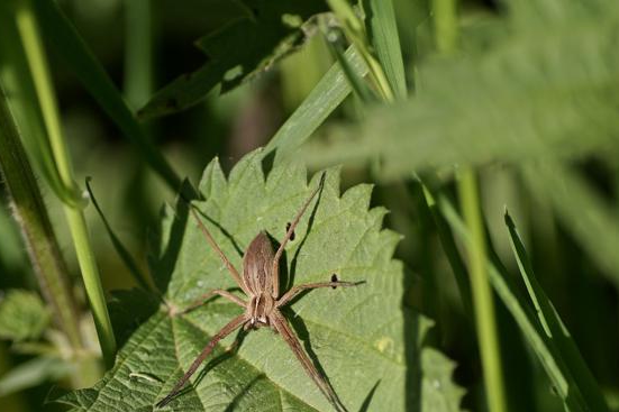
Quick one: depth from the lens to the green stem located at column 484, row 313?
Around 16.7 centimeters
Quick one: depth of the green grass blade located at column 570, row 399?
Around 17.3 centimeters
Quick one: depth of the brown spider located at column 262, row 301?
Around 18.5 centimeters
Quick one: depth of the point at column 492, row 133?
Around 13.4 centimeters
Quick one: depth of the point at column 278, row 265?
Around 19.0 centimeters
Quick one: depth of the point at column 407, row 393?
Around 16.6 centimeters
